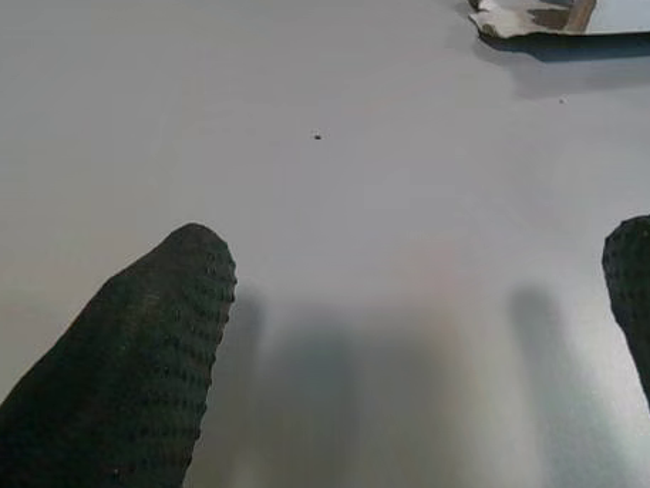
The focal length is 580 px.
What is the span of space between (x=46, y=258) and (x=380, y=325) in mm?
91

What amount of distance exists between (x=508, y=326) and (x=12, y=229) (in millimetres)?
137

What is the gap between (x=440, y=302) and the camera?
0.140m

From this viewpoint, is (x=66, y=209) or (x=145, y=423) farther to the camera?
(x=66, y=209)

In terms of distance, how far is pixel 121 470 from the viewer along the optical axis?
0.065 meters

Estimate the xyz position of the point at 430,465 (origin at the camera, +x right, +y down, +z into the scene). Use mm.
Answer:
(20, 43, 113)

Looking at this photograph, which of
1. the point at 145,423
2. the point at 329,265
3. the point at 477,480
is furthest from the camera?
the point at 329,265

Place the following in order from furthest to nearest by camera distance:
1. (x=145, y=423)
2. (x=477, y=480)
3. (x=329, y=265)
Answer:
(x=329, y=265)
(x=477, y=480)
(x=145, y=423)

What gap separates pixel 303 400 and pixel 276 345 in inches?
0.60

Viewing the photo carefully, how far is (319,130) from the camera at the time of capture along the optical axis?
0.632ft

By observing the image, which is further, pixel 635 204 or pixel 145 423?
pixel 635 204

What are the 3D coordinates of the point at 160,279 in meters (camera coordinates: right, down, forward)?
(-0.021, 0.004, 0.076)

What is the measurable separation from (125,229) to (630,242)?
0.424 feet

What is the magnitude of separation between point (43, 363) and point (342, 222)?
0.102 metres

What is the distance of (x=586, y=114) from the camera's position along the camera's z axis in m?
0.193

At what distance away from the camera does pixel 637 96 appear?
20.2 centimetres

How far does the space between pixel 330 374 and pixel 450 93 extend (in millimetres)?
122

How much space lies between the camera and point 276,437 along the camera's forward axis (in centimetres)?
11.9

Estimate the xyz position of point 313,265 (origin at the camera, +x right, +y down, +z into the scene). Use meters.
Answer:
(-0.003, 0.005, 0.150)

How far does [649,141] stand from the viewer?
0.181m

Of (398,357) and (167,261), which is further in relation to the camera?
(398,357)

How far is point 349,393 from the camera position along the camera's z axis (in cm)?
12.5

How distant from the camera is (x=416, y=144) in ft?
0.605
